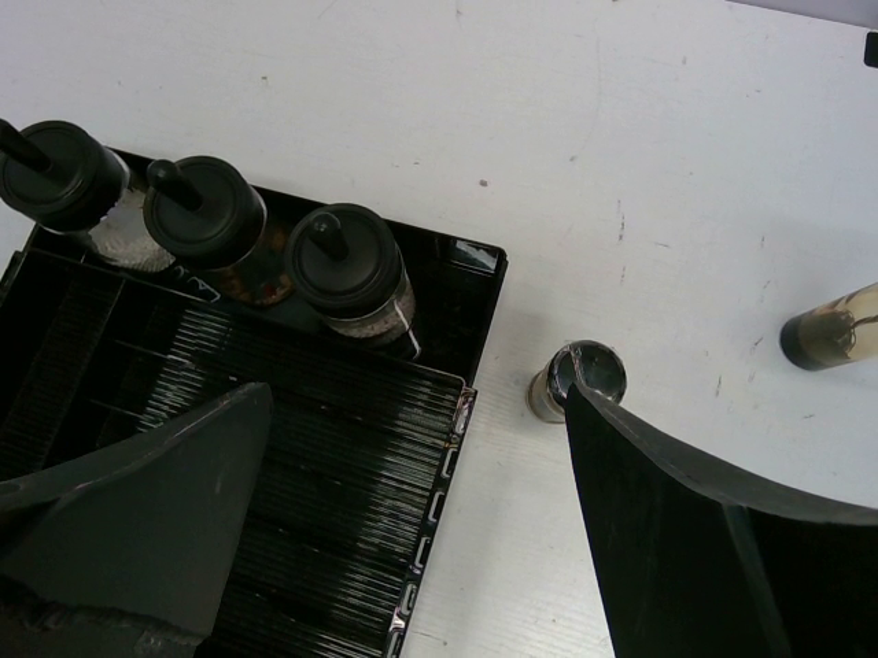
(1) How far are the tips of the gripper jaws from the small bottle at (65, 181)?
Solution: The distance from the fingertips to the small bottle at (65, 181) is 0.28 m.
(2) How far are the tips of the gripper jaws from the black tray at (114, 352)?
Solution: The distance from the fingertips to the black tray at (114, 352) is 0.31 m.
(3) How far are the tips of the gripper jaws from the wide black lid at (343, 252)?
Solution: The distance from the fingertips to the wide black lid at (343, 252) is 0.15 m.
